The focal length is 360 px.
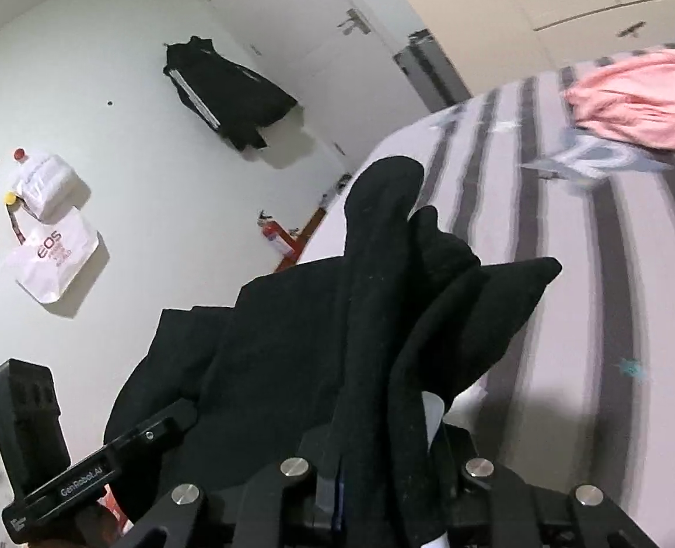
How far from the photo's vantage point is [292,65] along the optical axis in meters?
2.196

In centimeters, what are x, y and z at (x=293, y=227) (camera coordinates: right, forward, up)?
(-29.2, 234.1, 30.3)

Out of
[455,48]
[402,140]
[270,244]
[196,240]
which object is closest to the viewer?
[402,140]

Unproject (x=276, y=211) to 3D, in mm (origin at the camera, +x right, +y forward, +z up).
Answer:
(-392, 2270, 402)

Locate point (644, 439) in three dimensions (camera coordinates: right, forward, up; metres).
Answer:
(0.200, 0.154, -0.107)

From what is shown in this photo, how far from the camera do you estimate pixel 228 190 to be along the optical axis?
206.6cm

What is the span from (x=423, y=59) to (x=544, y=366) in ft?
5.348

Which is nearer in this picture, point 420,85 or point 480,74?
point 480,74

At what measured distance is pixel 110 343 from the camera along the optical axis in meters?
1.459

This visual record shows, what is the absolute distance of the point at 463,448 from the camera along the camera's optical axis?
8.3 cm

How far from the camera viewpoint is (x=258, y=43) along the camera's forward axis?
214.6 cm

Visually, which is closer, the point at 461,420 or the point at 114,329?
the point at 461,420

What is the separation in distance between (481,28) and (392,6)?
78.6 centimetres

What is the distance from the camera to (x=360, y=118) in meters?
2.320

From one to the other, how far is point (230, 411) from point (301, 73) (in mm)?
2509

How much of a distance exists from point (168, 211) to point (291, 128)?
1.121 metres

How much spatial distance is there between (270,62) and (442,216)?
2325 mm

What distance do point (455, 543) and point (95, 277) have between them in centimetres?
184.8

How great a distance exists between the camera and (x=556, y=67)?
1.088 metres

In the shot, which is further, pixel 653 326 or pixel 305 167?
pixel 305 167

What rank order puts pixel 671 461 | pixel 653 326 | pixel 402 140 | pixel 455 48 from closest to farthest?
1. pixel 671 461
2. pixel 653 326
3. pixel 402 140
4. pixel 455 48

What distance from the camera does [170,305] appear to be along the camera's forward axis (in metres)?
1.717

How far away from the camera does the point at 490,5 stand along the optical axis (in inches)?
40.57
